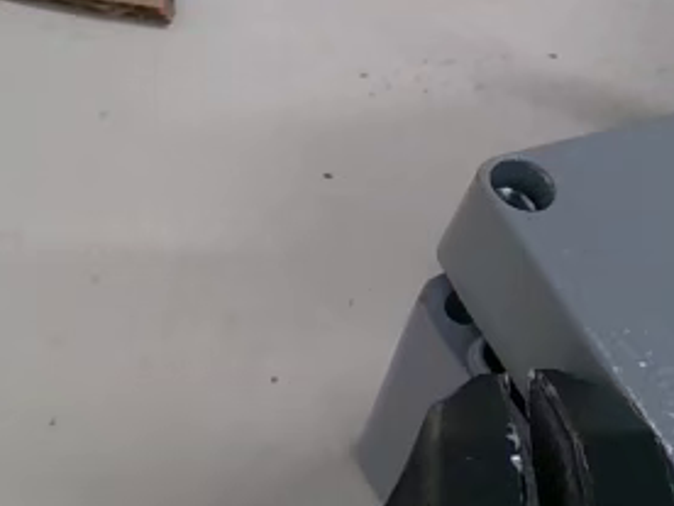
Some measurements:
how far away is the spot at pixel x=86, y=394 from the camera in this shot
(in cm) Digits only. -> 13.5
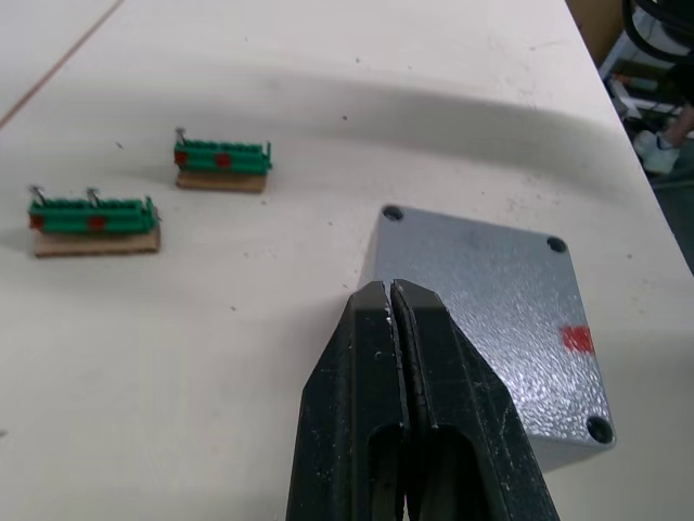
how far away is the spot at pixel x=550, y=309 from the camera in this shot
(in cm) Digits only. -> 13.6
